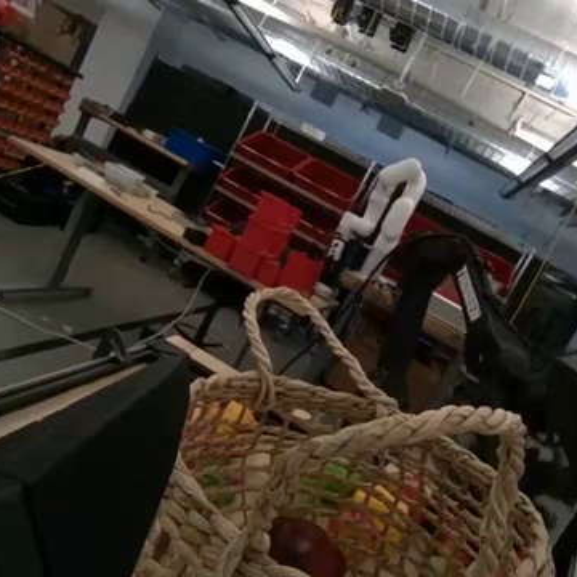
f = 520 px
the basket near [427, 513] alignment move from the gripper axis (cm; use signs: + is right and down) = +7.4, +27.7
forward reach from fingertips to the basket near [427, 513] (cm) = 26.1
